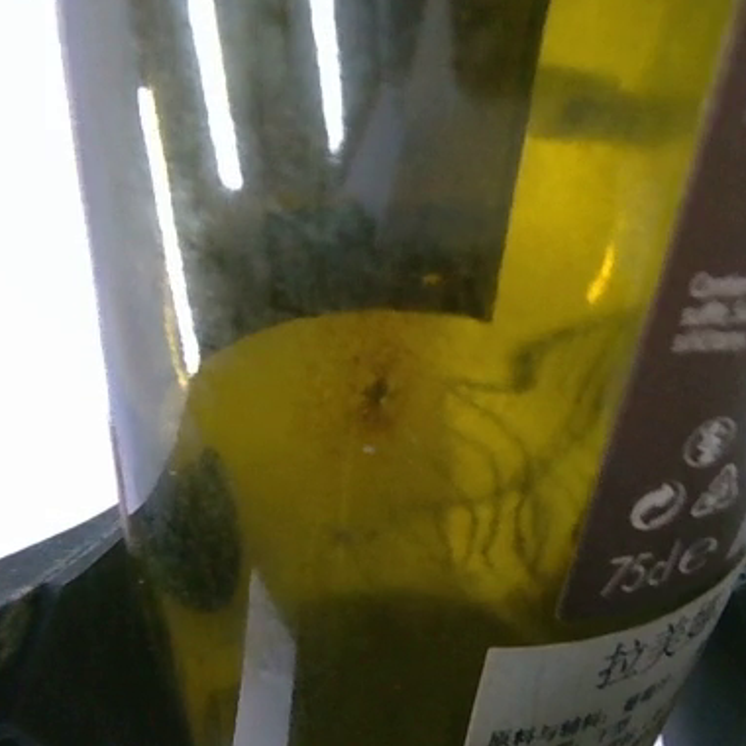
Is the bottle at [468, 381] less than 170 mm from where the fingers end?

yes

